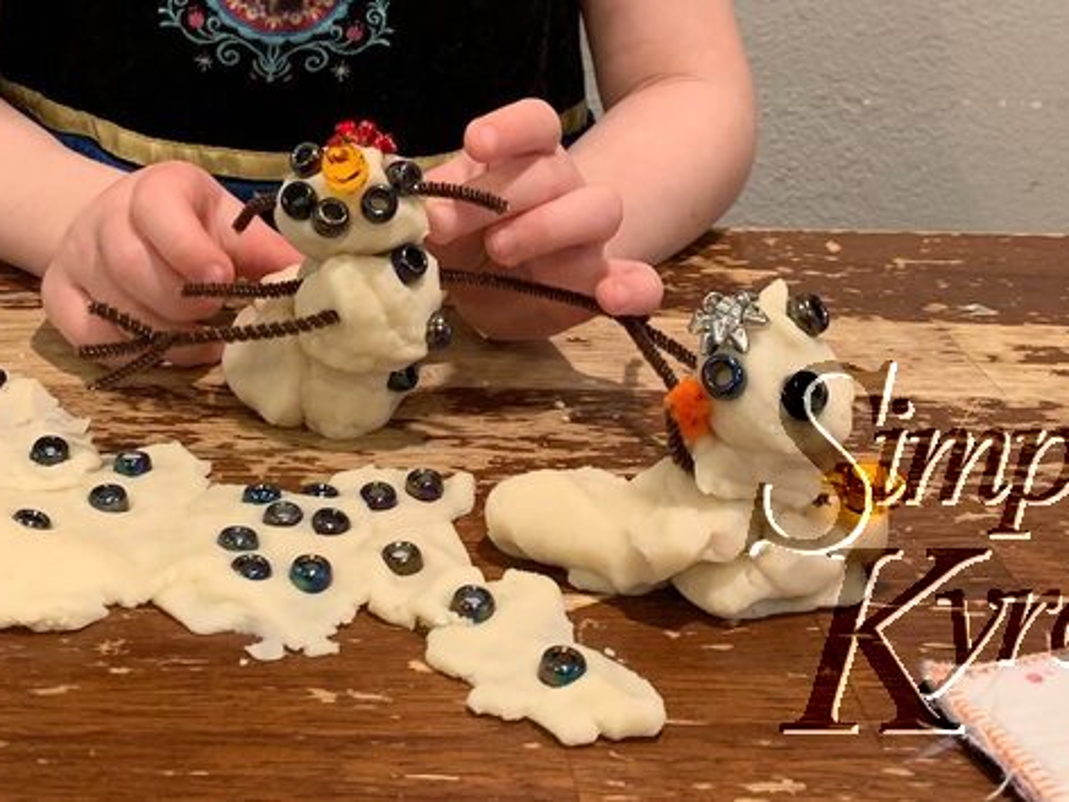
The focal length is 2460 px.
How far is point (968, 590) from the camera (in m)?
0.543
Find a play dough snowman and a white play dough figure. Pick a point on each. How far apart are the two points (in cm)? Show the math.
Play dough snowman: pixel (723, 481), depth ≈ 52.5 cm
White play dough figure: pixel (254, 565), depth ≈ 53.3 cm
Difference across the image ≈ 10.2 cm
Depth difference = 53.3 - 52.5 = 0.8 cm
Distance = √(difference across the image² + depth difference²) = √(10.2² + 0.8²) = 10.2 cm
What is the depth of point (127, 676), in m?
0.504
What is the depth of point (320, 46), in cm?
74.0
